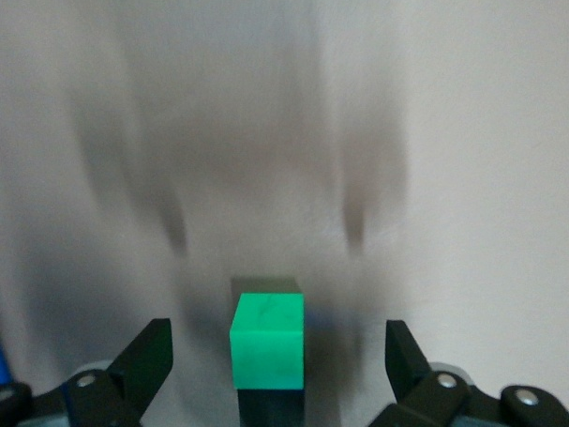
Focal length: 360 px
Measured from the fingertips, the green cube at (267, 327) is 2.3 cm away.
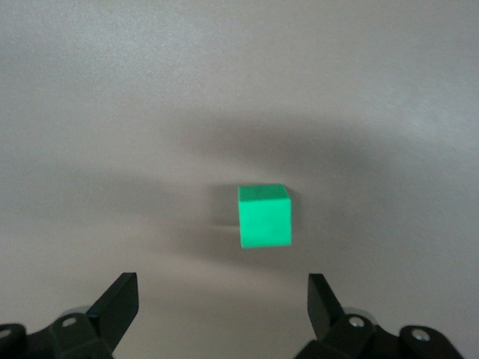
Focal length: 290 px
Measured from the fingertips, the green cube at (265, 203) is 5.9 cm away.
